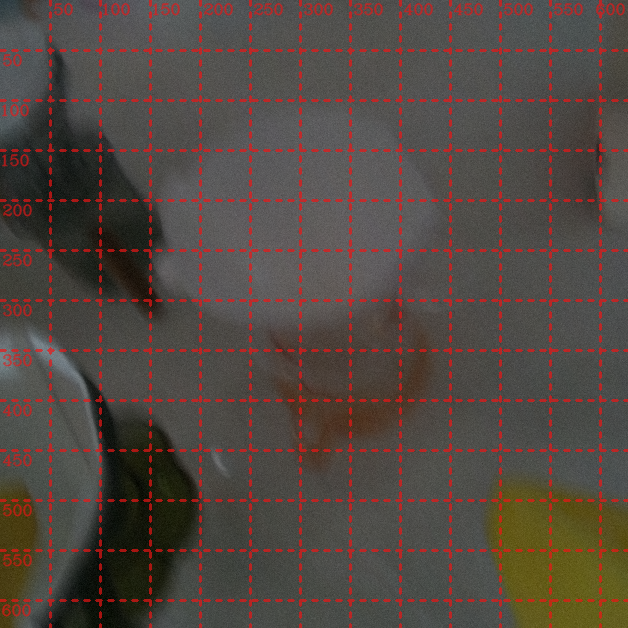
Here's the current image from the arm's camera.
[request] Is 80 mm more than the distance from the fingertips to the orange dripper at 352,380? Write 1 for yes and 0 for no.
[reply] 0
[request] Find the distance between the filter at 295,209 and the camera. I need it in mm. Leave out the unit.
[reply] 226
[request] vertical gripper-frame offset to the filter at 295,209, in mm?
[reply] up: 15
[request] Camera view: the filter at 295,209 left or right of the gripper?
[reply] right
